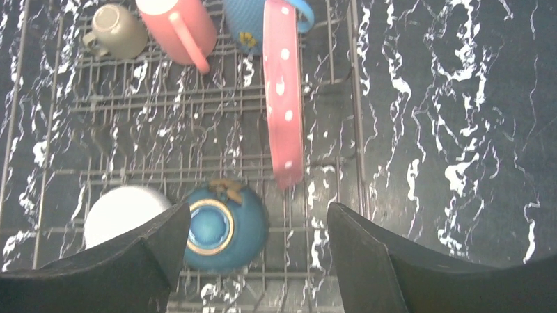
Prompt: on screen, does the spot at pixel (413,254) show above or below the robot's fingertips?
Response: below

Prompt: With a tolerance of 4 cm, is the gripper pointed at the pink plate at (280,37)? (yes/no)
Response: yes

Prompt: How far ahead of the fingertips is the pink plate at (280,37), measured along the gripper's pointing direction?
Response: ~5.9 in

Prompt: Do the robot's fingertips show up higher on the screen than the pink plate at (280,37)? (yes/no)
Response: no

